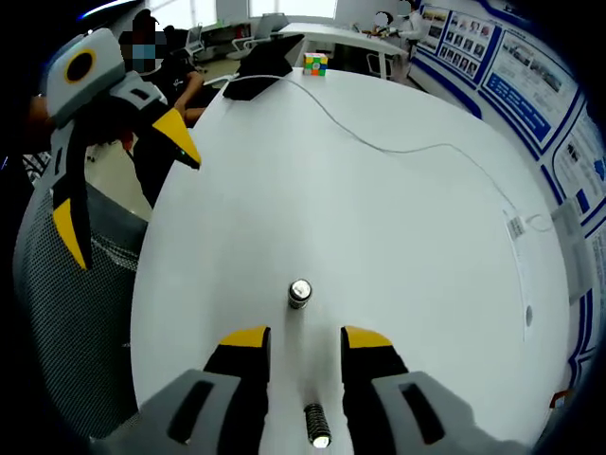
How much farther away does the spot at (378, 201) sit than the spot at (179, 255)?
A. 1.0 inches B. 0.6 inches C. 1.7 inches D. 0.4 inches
C
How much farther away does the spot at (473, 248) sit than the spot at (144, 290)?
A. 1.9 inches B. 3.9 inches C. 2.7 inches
A
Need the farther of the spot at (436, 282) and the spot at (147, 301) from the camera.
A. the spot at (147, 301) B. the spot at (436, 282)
B
